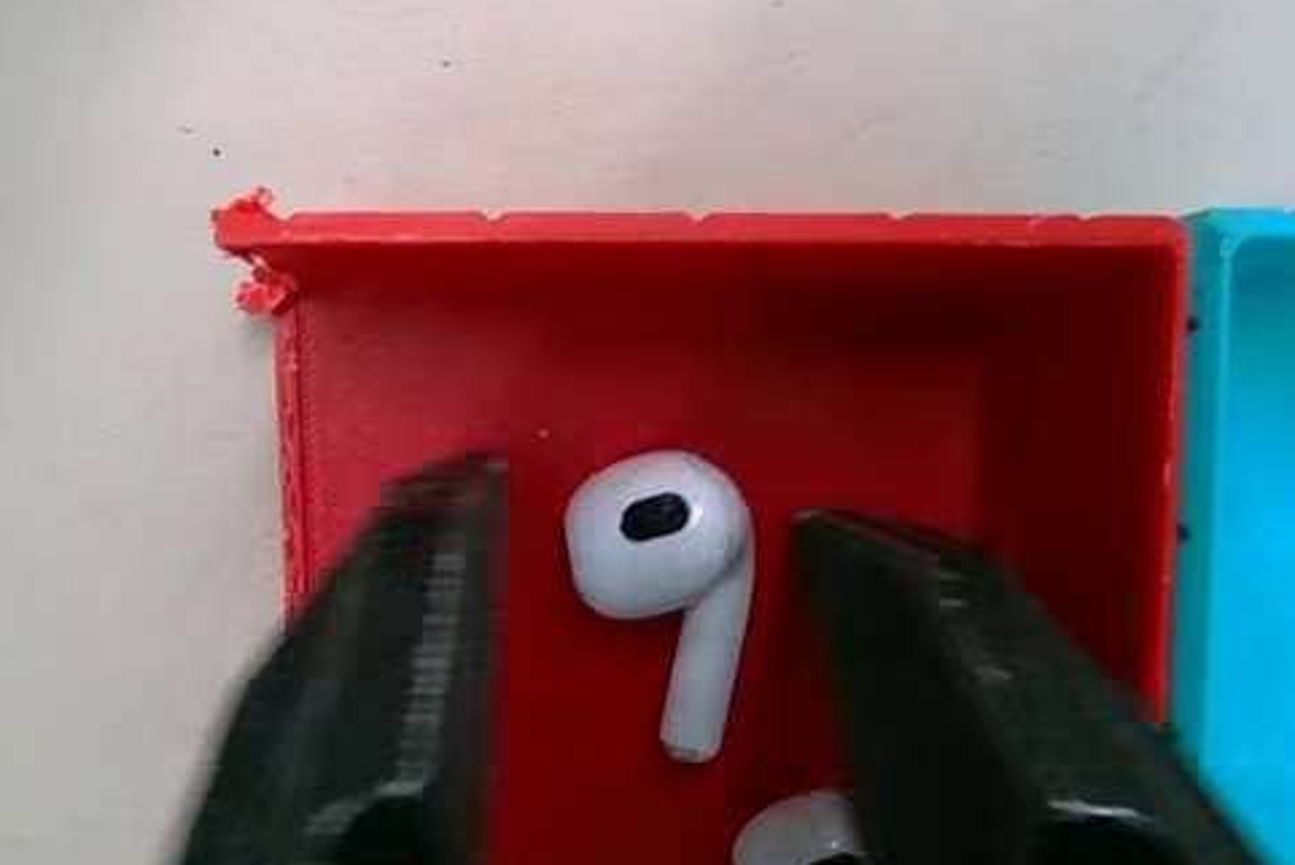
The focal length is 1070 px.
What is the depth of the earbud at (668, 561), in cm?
10.9
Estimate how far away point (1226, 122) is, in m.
0.11
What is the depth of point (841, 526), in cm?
9.7
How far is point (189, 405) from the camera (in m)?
0.11
